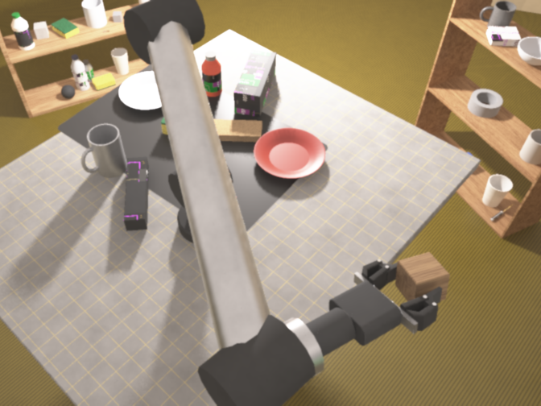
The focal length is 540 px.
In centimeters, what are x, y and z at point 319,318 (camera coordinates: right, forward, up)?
(5.8, 65.1, -13.9)

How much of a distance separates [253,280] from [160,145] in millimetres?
815

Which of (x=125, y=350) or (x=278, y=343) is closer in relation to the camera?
(x=278, y=343)

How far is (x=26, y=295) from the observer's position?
108.3 centimetres

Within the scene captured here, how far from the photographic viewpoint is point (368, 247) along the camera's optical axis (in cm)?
119.0

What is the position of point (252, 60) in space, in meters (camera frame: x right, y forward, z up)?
(-0.051, 1.500, 0.398)

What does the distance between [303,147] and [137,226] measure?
0.47m

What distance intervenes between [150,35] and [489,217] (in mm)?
1751

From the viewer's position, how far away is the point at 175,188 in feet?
3.58

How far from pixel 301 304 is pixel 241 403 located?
21.50 inches

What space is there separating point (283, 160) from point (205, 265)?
28.49 inches

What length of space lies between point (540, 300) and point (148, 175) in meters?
1.47

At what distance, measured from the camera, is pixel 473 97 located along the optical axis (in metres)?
2.10

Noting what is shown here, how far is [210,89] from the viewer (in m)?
1.49

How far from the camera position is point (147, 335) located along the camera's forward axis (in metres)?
1.04

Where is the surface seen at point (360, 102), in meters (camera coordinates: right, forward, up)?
(0.246, 1.503, 0.276)

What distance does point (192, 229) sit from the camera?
2.256 feet

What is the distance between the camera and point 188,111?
2.462ft

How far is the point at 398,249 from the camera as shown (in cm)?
119.0
